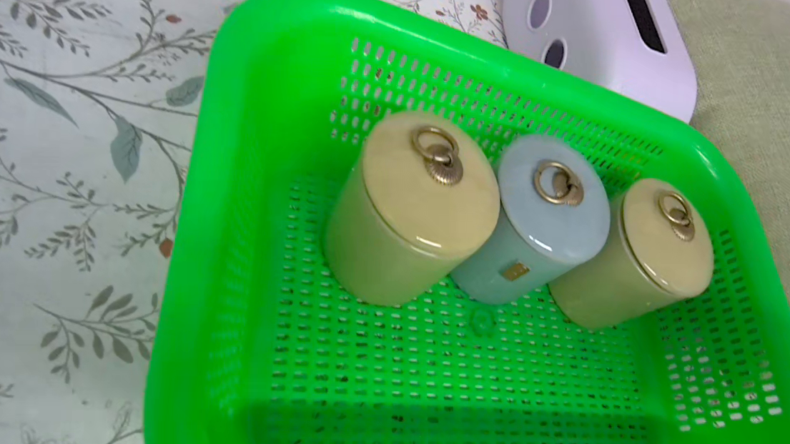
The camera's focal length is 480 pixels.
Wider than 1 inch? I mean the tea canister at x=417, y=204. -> yes
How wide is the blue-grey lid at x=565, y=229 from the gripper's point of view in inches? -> approx. 3 inches
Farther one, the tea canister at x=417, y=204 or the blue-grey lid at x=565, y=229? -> the blue-grey lid
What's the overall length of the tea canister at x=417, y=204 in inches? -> approx. 4 inches
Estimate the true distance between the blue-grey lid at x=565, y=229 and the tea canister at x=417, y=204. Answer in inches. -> approx. 4 inches
